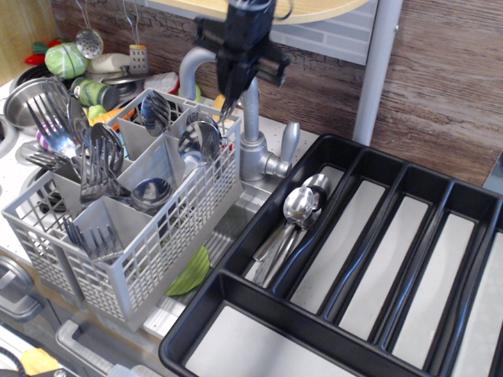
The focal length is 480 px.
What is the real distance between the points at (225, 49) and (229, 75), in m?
0.033
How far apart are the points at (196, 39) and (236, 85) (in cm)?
6.0
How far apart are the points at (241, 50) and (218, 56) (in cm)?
2.9
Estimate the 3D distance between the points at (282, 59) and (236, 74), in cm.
5.0
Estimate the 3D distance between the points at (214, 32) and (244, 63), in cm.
4.1
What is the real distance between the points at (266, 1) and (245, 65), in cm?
6.3
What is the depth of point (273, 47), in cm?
45.6
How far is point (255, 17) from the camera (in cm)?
42.0
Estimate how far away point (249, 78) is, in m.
0.471
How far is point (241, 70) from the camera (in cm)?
46.2
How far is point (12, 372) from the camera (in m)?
0.258
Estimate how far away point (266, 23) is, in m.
0.451
